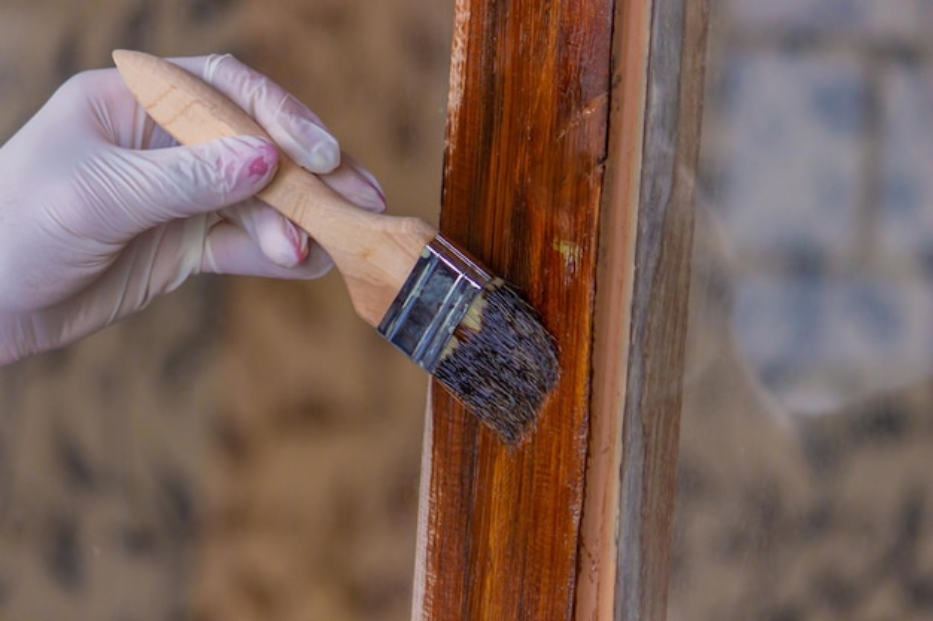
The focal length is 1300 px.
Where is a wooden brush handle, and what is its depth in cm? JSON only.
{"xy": [289, 189], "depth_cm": 49.3}
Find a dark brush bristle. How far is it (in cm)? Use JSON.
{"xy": [501, 362], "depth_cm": 46.3}
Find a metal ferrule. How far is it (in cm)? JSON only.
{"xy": [432, 303], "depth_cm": 46.1}
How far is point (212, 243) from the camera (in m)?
0.589
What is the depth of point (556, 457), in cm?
46.9
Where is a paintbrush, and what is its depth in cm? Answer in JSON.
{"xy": [385, 265], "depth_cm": 46.6}
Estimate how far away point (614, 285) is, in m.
0.460
